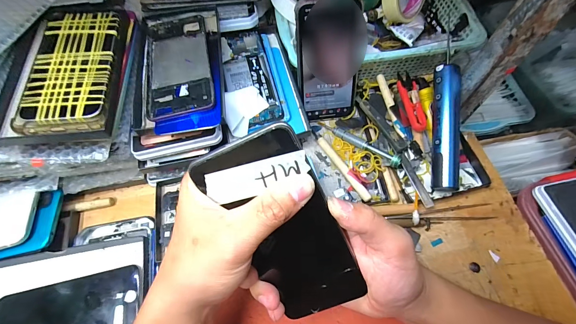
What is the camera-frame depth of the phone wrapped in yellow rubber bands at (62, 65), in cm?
28.1
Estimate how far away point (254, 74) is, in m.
0.365
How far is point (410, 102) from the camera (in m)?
0.369
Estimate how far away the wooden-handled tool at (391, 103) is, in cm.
38.0
